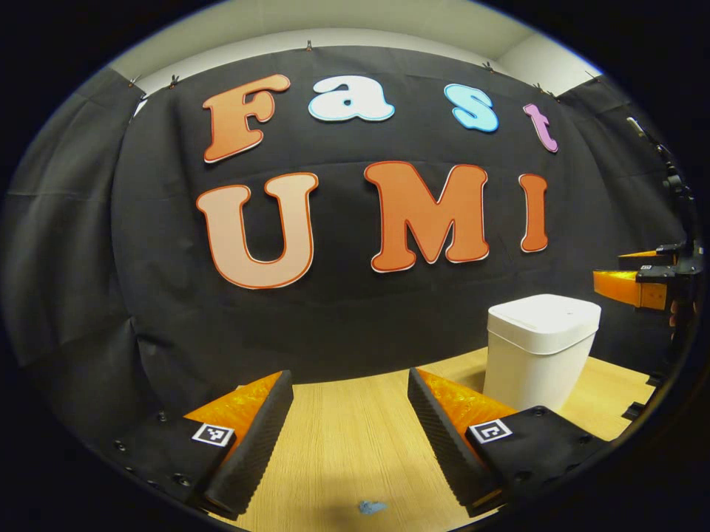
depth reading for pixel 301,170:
51 centimeters
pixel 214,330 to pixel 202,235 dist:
29 centimeters
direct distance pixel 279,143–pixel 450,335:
76 centimeters
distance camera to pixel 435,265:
58 centimeters
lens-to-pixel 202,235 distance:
51 centimeters
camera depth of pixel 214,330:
54 centimeters
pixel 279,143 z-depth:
50 centimeters
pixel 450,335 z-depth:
63 centimeters
